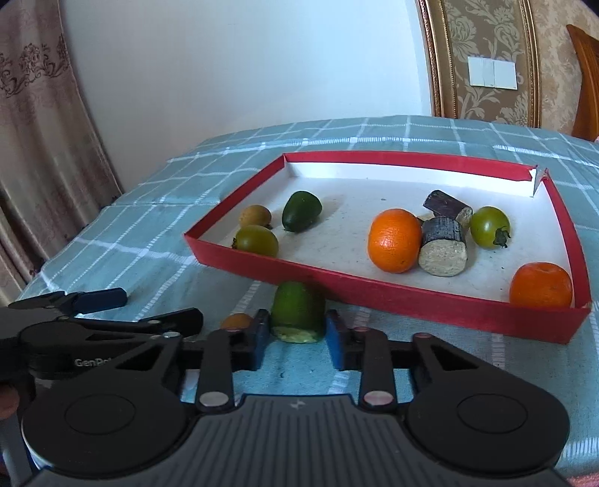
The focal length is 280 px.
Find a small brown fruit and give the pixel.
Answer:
(237,321)

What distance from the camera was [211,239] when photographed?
0.866ft

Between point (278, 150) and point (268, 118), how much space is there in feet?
1.396

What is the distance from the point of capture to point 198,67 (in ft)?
2.412

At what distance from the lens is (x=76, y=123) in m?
0.788

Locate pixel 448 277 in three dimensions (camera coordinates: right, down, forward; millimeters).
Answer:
(108, 19, 179)

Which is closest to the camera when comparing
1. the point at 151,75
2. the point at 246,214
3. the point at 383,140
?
the point at 246,214

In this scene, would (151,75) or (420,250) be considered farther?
(151,75)

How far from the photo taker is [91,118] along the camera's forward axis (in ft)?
2.794

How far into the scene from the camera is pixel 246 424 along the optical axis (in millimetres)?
48

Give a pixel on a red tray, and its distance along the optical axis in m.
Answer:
[374,290], 0.156 m

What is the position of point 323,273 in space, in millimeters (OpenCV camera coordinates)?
(16, 14, 167)

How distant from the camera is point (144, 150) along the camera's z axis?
37.05 inches

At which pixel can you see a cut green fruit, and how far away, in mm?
[298,313], 155 mm

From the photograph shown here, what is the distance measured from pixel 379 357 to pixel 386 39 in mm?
875

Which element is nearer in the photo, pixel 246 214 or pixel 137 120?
pixel 246 214

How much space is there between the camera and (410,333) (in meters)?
0.155

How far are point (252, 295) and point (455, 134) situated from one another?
1.416ft

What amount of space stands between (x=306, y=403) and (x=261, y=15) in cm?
93.0

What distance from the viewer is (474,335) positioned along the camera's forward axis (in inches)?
5.48
